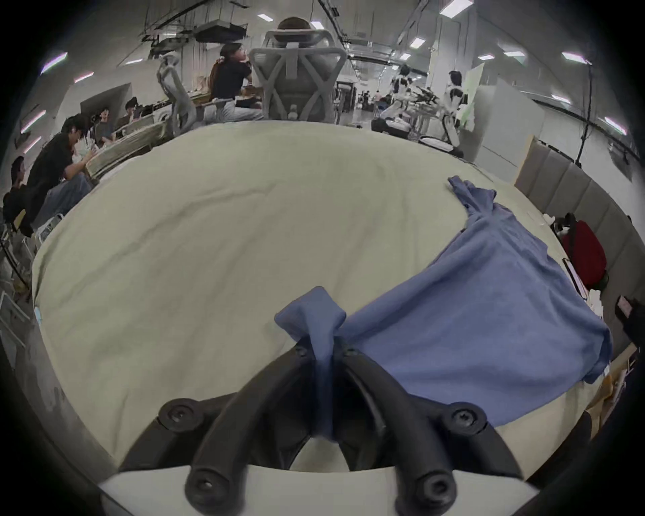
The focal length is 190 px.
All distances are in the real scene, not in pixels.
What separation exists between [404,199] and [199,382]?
1.145ft

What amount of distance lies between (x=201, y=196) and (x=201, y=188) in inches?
1.23

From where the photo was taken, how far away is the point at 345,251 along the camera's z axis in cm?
19.4

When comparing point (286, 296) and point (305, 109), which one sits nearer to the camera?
point (286, 296)

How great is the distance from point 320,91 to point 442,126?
8.487 feet

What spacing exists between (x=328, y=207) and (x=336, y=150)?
0.948 feet

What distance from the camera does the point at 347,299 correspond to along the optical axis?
156mm

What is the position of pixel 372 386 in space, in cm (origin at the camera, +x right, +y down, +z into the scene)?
(2.0, 5.1, 6.3)

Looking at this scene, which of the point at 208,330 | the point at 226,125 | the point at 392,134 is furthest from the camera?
the point at 392,134

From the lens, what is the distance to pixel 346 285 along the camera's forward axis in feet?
0.542

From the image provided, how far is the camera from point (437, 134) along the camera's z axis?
7.944 ft

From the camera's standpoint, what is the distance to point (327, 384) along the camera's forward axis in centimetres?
8.4

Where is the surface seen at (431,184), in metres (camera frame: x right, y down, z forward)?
(0.244, -0.166, 0.366)

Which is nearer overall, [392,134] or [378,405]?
[378,405]

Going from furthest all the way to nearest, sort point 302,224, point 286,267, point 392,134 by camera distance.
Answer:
point 392,134 → point 302,224 → point 286,267

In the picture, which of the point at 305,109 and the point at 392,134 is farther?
the point at 392,134

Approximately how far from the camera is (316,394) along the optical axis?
0.081 metres

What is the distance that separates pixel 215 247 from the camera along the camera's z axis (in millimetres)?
179

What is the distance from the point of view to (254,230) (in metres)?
0.202

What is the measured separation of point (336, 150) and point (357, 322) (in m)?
0.452

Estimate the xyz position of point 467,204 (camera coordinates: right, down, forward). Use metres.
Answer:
(0.299, -0.113, 0.316)

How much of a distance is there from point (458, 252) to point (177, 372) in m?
0.284

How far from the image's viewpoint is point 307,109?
89.7 centimetres
